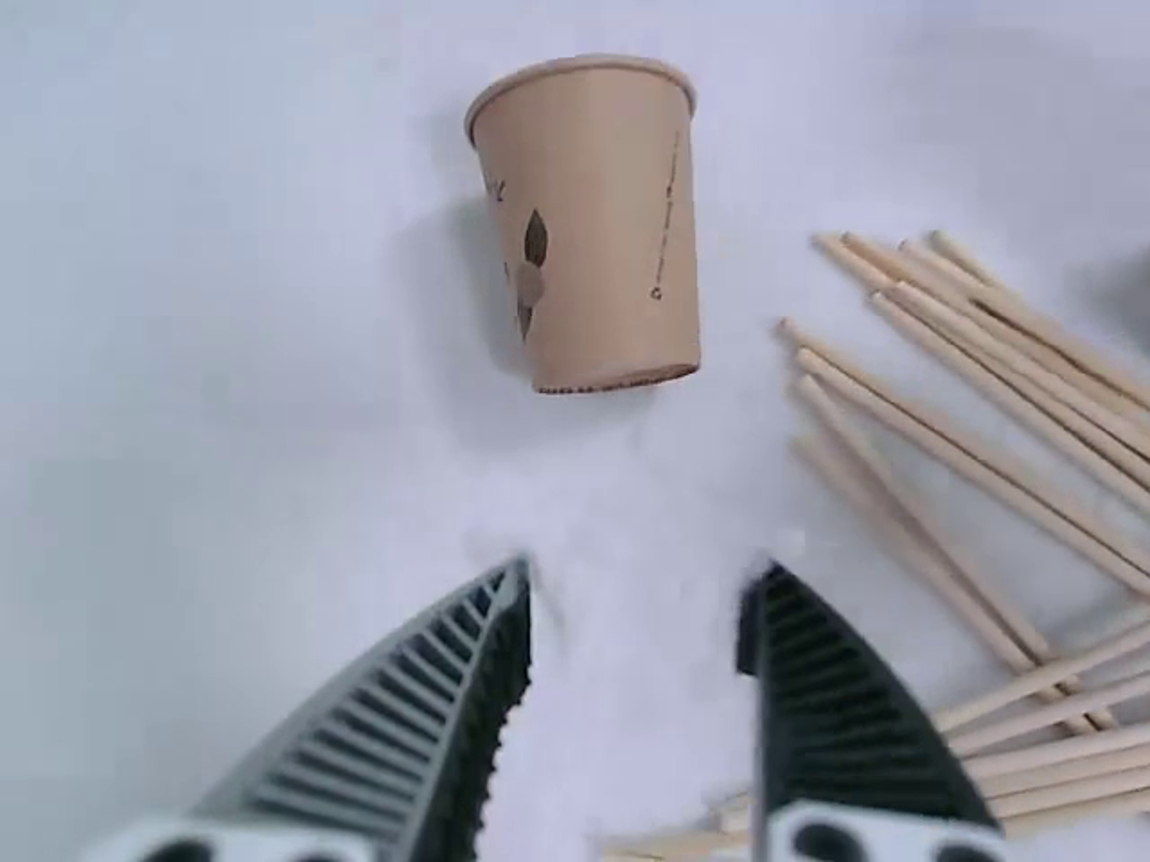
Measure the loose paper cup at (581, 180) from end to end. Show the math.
Actual size ≈ 8.7 cm
Endpoints: (579, 58), (587, 392)
Size in the image = sqrt((587 - 579)^2 + (392 - 58)^2) = 334 px
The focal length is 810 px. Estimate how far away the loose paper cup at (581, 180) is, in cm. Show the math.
Depth = focal length * actual size / size in the image = 810 * 8.7 / 334 = 21.1 cm
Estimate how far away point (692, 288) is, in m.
0.234
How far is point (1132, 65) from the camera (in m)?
0.269
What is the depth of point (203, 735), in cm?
26.3
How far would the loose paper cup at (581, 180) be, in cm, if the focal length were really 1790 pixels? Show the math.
Depth = focal length * actual size / size in the image = 1790 * 8.7 / 334 = 46.6 cm
